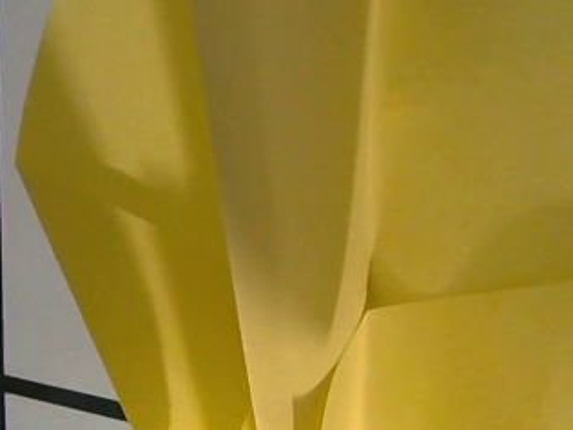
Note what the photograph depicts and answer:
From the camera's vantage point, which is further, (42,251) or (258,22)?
(42,251)

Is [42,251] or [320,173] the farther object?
[42,251]

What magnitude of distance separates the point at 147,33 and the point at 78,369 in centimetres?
6.9

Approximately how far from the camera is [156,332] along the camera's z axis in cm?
11.5

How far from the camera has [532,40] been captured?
0.103 metres

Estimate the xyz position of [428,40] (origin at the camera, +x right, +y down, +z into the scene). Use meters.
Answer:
(0.021, -0.026, 0.107)

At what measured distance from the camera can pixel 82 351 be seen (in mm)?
142

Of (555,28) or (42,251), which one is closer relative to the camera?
(555,28)

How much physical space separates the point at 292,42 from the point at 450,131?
1.09 inches

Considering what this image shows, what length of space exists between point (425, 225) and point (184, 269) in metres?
0.039

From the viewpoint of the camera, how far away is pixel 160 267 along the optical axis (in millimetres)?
116

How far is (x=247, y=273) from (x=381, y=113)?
0.033 meters

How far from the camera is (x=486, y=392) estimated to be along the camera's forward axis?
0.360 feet

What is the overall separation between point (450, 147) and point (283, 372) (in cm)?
4.4

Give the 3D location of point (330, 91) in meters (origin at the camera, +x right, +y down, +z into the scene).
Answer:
(0.007, -0.019, 0.111)

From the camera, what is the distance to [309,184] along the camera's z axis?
0.371ft

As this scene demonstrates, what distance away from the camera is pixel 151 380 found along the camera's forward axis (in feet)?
0.376

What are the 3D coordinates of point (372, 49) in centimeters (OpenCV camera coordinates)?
(1.3, -2.5, 10.9)

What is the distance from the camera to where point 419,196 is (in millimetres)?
111

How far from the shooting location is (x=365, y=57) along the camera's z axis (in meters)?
0.109

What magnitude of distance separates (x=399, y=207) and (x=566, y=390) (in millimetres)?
37
